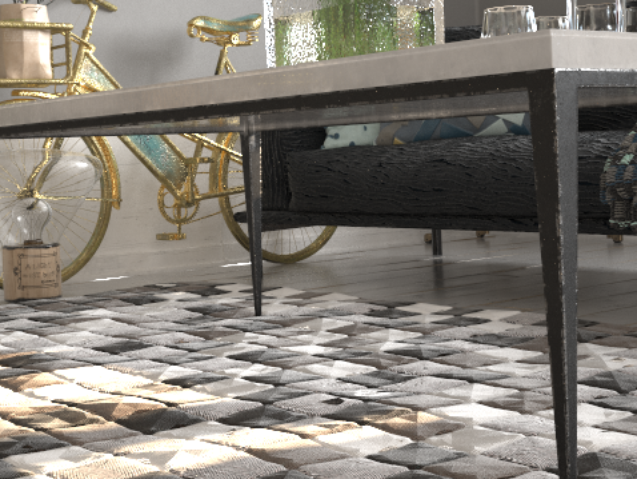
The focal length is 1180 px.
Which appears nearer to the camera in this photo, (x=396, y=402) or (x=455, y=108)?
(x=396, y=402)

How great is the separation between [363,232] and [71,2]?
1561 millimetres

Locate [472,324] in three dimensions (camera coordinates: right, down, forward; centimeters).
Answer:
(32, 18, 251)

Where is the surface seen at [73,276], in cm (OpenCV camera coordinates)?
(-81, 12, 387)

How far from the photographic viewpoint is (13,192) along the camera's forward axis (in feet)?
10.3

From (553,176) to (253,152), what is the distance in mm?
1579

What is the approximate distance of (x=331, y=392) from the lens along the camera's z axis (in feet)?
6.01

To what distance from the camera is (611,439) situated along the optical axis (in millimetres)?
1498

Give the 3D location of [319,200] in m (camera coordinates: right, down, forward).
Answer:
(0.00, -0.11, 3.40)

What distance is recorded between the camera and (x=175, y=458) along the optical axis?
4.76 feet

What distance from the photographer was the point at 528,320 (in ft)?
8.28

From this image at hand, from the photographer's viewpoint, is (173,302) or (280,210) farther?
(280,210)

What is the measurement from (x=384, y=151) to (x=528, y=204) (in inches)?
24.4

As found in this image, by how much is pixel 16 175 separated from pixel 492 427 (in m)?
1.89

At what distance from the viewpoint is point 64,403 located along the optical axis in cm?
183

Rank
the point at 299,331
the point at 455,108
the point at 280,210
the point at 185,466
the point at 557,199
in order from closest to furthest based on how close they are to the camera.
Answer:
the point at 557,199
the point at 185,466
the point at 455,108
the point at 299,331
the point at 280,210

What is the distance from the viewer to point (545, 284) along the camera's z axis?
1242 millimetres

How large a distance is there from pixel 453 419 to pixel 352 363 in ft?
1.56

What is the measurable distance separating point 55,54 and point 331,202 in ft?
3.72

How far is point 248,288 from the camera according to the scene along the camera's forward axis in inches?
130

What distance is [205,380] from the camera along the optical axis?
77.7 inches

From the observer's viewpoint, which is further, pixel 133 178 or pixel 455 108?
pixel 133 178

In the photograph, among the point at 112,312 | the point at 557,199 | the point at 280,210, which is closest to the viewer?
the point at 557,199
